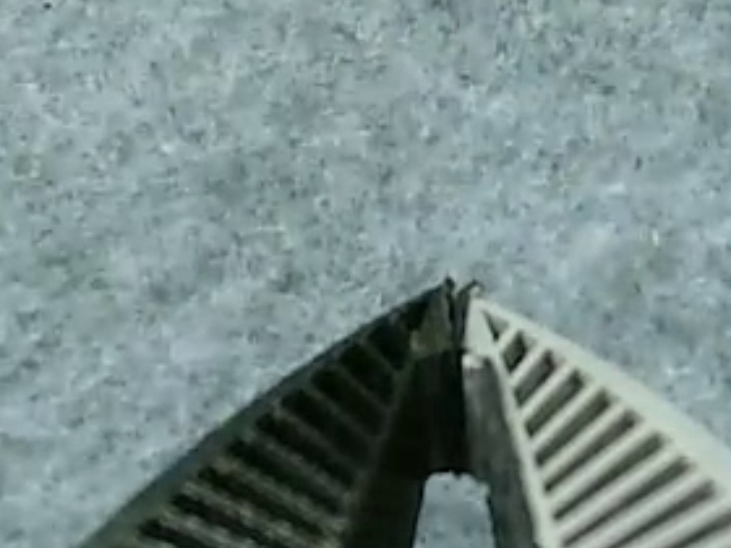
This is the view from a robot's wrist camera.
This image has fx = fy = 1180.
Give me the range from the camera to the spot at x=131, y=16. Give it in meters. I'd estimate 0.160 meters.
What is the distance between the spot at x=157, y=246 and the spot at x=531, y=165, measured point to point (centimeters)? 5.0 centimeters
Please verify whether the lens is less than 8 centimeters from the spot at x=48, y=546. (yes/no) no
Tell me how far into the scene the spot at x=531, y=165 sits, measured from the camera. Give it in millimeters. Estimated at 142 millimeters.
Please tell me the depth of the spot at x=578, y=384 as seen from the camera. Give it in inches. It's roughly 4.3 inches from the lens.
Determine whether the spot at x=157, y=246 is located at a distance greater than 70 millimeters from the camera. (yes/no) yes
